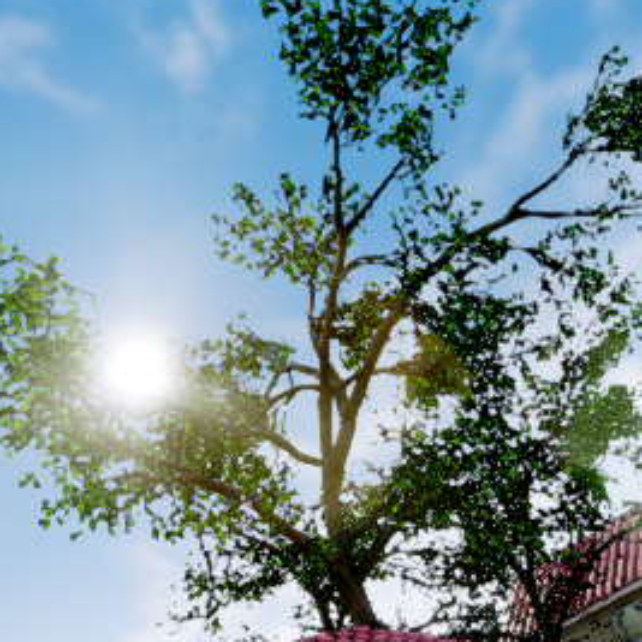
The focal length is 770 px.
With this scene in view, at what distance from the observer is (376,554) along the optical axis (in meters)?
24.6

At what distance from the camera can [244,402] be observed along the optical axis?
26.9 metres

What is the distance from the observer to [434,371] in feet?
85.8

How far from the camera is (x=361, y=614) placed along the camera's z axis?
23.0m

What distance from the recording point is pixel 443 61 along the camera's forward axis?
21.6 m

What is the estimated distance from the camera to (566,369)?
69.0ft

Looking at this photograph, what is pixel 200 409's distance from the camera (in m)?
25.4

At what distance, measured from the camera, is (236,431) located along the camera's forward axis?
88.3ft
